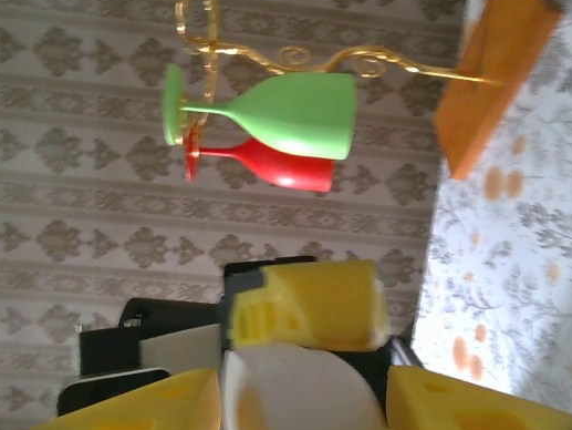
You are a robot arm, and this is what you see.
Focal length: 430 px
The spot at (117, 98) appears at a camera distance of 65.3 cm.
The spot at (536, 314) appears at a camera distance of 37.2 cm.
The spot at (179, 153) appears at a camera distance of 67.2 cm.
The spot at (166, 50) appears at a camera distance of 64.3 cm.
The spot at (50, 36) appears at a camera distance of 63.4 cm.
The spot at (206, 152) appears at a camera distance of 52.3 cm.
